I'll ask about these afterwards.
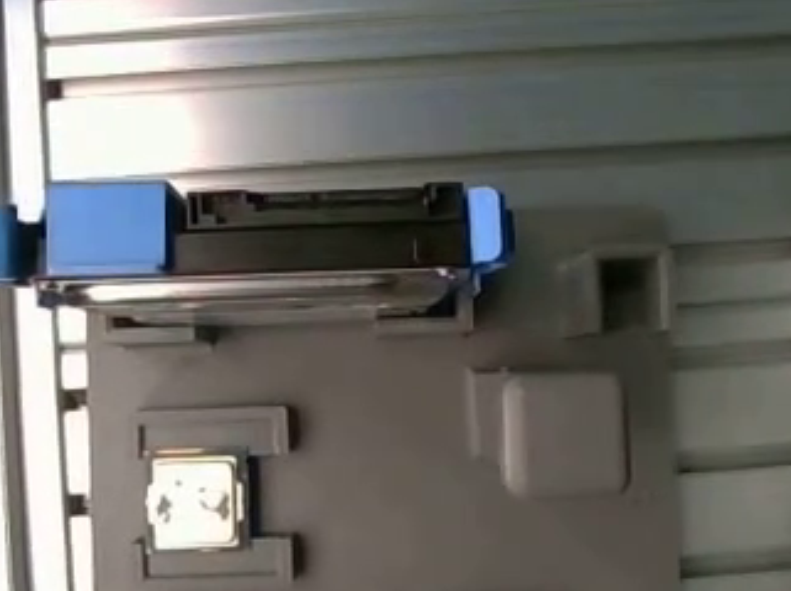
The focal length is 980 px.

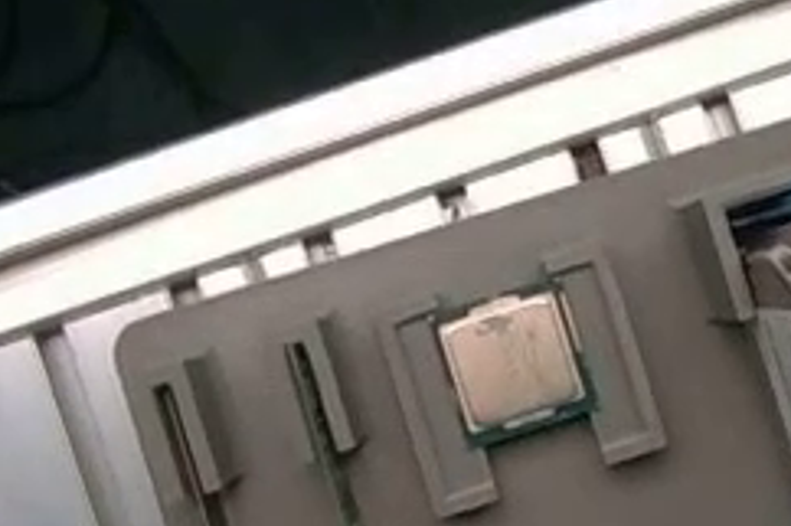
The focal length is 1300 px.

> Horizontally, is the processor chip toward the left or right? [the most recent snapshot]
right
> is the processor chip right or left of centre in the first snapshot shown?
left
